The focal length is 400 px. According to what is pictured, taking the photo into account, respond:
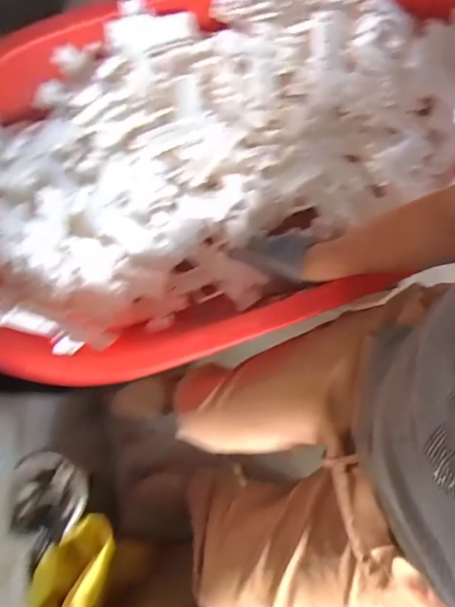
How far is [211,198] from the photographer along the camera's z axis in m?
0.66

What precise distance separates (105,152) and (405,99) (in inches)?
19.02

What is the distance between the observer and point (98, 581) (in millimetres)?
647

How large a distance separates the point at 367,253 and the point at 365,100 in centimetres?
32.6

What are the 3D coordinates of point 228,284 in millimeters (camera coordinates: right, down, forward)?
(10, -35, 687)

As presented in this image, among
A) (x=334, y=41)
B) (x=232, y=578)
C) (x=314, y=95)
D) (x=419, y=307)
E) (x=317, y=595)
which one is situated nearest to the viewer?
(x=419, y=307)

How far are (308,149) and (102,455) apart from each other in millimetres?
796

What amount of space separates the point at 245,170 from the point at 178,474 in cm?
72.9

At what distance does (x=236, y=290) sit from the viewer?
2.241 ft

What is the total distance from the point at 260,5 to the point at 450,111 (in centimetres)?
35.7

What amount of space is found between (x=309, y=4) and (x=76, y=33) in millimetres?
375

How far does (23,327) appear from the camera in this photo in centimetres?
58.0

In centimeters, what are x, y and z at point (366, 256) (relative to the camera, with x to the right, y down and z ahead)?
(17.1, -5.8, 46.4)

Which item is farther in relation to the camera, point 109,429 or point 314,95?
point 109,429

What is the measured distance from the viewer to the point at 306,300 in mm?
536

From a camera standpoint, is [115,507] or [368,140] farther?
[115,507]

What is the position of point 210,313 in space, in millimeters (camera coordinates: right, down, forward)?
(-20, 14, 696)

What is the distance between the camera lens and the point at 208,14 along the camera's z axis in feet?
2.19

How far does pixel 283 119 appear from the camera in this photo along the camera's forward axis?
0.72m

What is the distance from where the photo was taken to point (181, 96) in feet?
2.18

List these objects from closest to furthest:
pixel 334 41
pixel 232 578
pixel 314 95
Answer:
pixel 232 578 < pixel 334 41 < pixel 314 95

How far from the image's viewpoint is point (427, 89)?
0.58 metres

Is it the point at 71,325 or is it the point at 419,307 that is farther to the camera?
the point at 71,325
